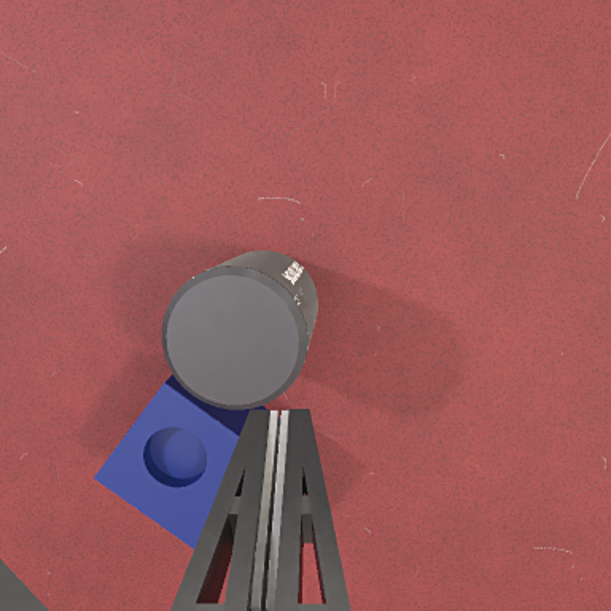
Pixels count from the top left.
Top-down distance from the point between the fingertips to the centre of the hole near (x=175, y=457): 142 mm
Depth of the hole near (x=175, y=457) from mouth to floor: 11 mm
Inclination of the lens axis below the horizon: 79 degrees
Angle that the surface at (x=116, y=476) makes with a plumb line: 90 degrees
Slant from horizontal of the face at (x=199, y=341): 0 degrees
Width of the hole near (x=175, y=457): 40 mm
